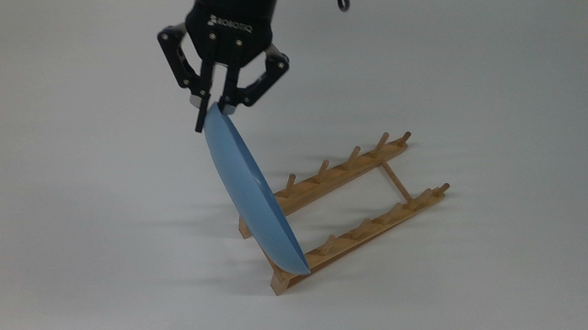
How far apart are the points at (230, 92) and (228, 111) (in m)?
0.023
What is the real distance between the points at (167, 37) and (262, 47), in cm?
8.8
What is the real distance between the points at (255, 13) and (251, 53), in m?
0.044
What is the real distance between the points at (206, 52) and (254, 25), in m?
0.050
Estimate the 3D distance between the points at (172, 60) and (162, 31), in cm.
2.8
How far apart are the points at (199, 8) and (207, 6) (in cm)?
2.2
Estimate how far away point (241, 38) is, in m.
0.501
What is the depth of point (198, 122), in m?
0.544
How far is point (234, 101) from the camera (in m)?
0.537
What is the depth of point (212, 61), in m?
0.514
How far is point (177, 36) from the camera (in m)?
0.520
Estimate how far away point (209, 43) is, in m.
0.505
